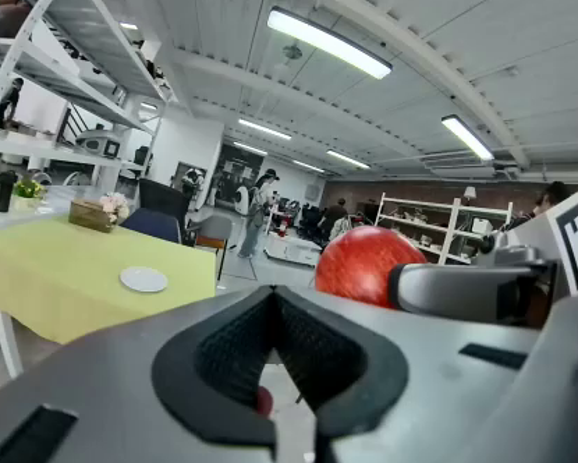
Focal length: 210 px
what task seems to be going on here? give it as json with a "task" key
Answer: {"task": "seems to be handling a round red object with a gripper"}
What's the 3D distance the point at (405, 169) to the plate at (145, 279)? Roughly is fine.
Answer: 19 feet
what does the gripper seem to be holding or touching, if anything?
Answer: looks like a round red object
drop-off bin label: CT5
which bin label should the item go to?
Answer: CT5
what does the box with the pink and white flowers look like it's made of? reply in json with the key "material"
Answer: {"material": "wood"}
Estimate how far from the lens the plate at (145, 279) is. Roughly is fine.
Answer: 2 feet
I'm wondering how far the spot at (368, 264) is from the point at (361, 186). Roughly is fine.
Answer: 19 feet
